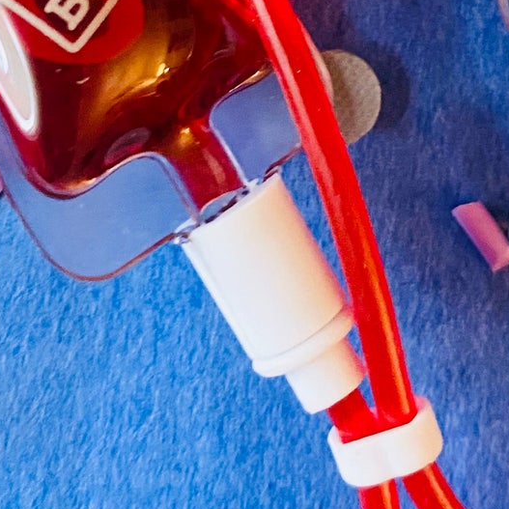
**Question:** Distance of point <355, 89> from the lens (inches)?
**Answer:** 4.3 inches

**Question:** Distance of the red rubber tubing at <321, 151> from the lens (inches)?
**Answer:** 3.9 inches

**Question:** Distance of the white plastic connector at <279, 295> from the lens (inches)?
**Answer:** 3.9 inches

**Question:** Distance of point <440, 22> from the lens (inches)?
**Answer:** 4.4 inches

